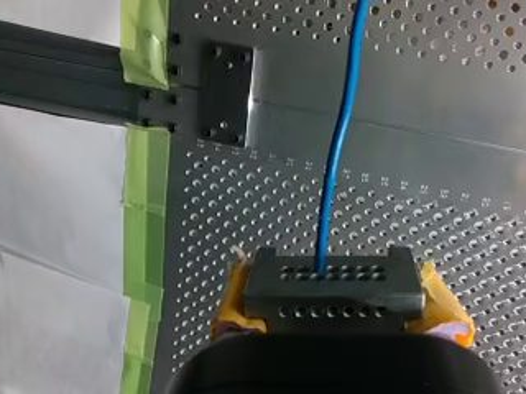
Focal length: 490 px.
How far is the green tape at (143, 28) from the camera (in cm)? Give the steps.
Physical span ≈ 4.6 cm
Edge pixels: (120, 44), (165, 45)
Span in the image = √((165 − 120)² + (45 − 44)²) = 45 px
Distance = focal length × physical span ÷ span in the image = 490 × 4.6 ÷ 45 = 50.1 cm
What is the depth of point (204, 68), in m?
0.500
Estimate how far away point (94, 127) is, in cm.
54.8
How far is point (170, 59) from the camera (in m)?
0.506
